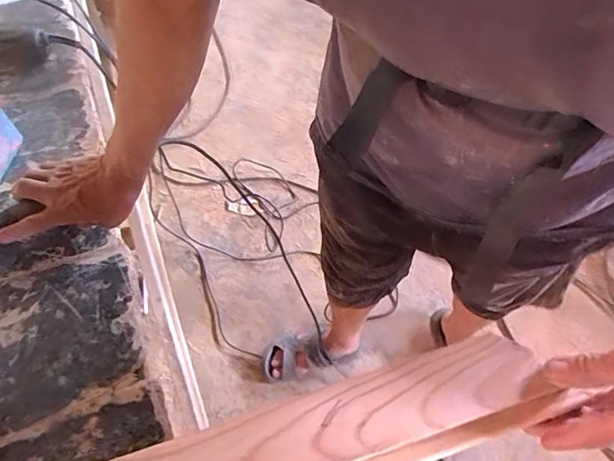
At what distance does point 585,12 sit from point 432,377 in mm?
288

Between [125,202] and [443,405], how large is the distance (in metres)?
0.40

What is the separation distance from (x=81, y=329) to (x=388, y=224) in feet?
1.34

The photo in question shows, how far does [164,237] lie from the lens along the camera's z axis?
1.36 m

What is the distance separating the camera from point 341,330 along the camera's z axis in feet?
3.53

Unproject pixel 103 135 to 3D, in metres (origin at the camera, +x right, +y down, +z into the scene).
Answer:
(-0.318, -0.147, 0.666)

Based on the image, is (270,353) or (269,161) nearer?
(270,353)

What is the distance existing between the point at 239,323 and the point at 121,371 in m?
0.79

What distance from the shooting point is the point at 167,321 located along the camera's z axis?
930 mm

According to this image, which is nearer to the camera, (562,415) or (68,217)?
(562,415)

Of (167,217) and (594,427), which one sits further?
(167,217)

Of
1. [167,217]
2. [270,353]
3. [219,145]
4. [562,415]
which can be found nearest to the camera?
[562,415]

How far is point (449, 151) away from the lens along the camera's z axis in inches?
14.50

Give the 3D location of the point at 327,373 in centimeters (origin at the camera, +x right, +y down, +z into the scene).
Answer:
(4.8, 37.5, 118.3)

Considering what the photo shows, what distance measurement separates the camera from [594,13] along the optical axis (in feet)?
0.63

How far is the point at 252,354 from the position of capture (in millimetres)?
1195

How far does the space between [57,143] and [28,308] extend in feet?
0.91

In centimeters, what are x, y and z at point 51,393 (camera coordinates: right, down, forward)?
(-27.9, 17.7, 46.4)

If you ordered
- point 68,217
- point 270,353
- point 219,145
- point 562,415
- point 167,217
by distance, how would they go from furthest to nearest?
1. point 219,145
2. point 167,217
3. point 270,353
4. point 68,217
5. point 562,415

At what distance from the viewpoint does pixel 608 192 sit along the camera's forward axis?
44.9 cm

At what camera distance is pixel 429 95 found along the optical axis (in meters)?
0.32

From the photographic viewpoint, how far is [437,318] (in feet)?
4.10

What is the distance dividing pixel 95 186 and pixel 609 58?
48.4 cm
